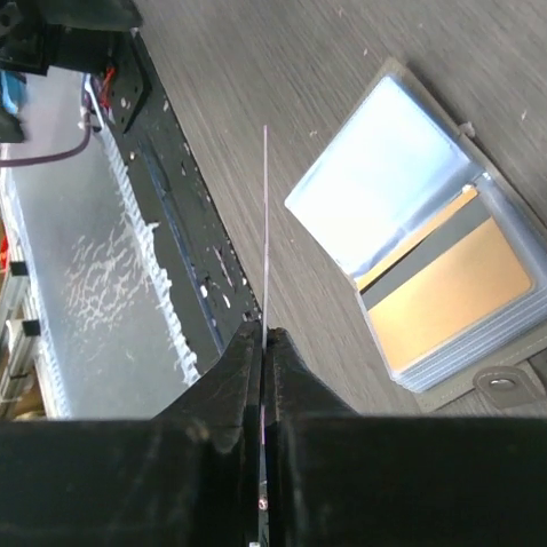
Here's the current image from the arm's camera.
Question: How wide do my fingers need to spread to hold the tan-gold credit card near x=457, y=277? Round it. Use a full sentence.
Answer: The tan-gold credit card near x=457, y=277 is roughly 5 cm across.

Question: what is distance of the tan-gold credit card near x=457, y=277 to the camera
Round it. Use a full sentence.
Answer: Along the camera's viewing axis, the tan-gold credit card near x=457, y=277 is 23 cm out.

